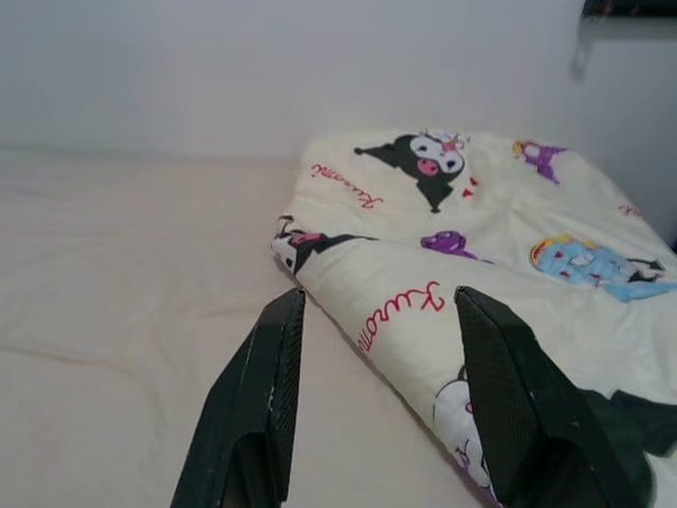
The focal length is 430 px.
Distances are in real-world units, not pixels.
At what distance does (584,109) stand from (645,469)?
0.826m

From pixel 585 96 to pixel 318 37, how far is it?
587 millimetres

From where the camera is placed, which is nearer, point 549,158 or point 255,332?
point 255,332

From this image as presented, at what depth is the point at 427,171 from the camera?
0.837m

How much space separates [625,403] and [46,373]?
24.69 inches

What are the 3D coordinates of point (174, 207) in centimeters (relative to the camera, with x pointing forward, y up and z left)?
(84.7, 7.9, 32.9)

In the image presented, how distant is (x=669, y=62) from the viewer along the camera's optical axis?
2.889ft

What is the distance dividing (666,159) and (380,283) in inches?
35.13

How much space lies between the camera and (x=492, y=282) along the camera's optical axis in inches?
20.17

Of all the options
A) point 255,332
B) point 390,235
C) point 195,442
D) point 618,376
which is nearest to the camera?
point 195,442

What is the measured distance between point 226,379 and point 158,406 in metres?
0.470

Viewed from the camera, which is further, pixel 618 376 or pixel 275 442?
pixel 618 376

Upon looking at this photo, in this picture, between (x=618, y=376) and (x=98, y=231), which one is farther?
(x=98, y=231)

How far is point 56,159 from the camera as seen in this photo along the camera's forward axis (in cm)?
101.2

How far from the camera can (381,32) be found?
865 mm

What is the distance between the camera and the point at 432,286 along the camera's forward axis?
49.8 cm

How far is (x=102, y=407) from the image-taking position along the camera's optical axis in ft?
1.562

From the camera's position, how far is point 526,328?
86mm

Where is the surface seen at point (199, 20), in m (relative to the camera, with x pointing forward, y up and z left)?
(0.865, 0.464, 0.286)

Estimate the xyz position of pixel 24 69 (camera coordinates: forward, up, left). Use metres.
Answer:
(0.936, 0.395, 0.696)

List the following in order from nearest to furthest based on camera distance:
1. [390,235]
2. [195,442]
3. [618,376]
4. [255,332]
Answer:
1. [195,442]
2. [255,332]
3. [618,376]
4. [390,235]

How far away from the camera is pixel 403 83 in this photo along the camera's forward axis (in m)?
0.916

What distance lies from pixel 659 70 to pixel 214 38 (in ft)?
3.067
